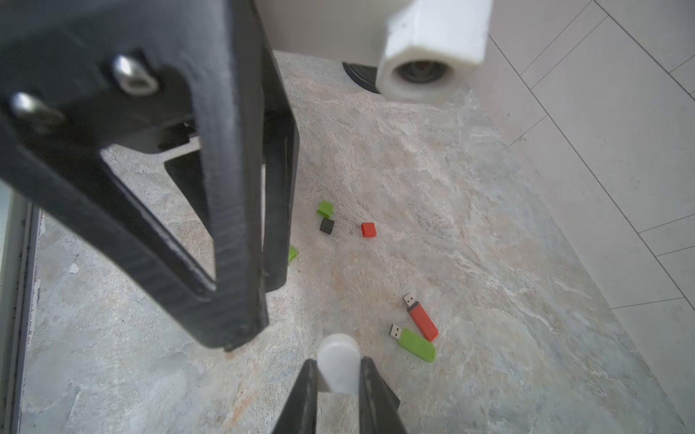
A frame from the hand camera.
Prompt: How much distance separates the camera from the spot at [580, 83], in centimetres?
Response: 39.3 centimetres

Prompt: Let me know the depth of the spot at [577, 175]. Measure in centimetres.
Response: 41.0 centimetres

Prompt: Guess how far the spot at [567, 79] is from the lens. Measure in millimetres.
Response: 406 millimetres

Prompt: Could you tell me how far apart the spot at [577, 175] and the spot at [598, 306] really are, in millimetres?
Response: 203 millimetres

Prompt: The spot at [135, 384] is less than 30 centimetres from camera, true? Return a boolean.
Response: true

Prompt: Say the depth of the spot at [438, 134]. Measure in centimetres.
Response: 45.9 centimetres

